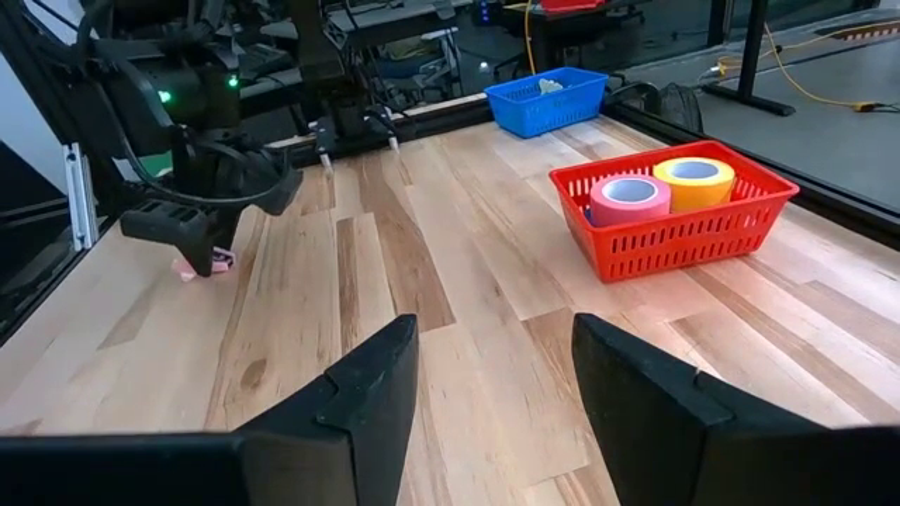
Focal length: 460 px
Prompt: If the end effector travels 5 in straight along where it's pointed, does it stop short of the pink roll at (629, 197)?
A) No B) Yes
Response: B)

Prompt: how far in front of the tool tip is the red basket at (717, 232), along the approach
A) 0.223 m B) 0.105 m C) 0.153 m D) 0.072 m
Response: A)

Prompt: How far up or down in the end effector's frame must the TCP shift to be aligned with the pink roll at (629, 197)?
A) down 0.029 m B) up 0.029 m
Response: A)

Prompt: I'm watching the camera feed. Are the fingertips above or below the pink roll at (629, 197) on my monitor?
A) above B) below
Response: B)

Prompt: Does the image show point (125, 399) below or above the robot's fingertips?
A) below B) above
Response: A)

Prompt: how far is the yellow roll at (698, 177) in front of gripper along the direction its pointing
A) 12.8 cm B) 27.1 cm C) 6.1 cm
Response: B)

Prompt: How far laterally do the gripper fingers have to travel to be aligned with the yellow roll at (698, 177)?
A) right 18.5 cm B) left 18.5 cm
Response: A)

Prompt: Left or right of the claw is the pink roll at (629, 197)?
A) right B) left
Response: A)

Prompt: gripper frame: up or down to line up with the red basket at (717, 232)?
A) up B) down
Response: B)

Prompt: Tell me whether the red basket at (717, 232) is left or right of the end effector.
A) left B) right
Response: B)

